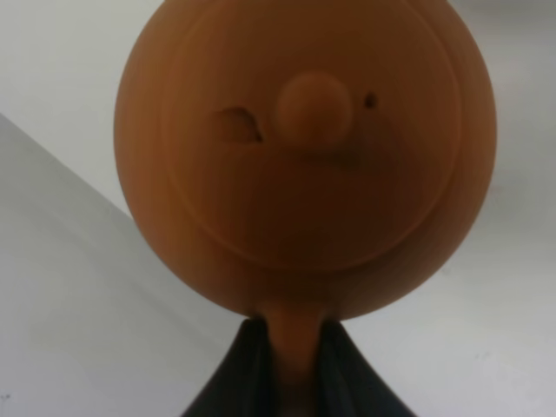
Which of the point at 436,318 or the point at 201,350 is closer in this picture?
the point at 436,318

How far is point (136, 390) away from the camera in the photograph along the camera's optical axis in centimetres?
34.2

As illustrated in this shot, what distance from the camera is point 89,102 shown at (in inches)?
11.33

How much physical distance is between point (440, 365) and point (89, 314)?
8.56 inches

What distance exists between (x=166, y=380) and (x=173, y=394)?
0.034ft

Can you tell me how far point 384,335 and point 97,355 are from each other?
0.594 ft

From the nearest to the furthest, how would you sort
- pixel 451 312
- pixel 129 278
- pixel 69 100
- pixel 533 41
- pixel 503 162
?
pixel 533 41, pixel 503 162, pixel 451 312, pixel 69 100, pixel 129 278

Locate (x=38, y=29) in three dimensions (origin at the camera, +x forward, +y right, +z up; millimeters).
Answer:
(270, -120, 90)

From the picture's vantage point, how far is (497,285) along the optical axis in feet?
0.76

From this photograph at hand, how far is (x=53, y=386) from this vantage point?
324 mm

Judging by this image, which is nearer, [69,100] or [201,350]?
[69,100]

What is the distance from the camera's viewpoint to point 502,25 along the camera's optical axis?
164 mm

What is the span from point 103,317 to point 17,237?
0.243 ft

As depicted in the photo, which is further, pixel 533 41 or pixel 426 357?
pixel 426 357

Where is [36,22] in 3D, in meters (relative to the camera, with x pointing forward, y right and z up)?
(0.267, -0.121, 0.092)

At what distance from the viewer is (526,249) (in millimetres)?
212

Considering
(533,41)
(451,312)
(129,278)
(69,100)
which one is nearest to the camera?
(533,41)

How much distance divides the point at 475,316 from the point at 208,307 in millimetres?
181

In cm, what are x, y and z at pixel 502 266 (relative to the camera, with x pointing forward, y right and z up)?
(22.3, 9.4, -2.5)

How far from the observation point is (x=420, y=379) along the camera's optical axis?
0.990 ft

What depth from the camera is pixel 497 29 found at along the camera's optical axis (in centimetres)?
16.6

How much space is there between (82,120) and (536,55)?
0.767ft

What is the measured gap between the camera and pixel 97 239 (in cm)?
35.4
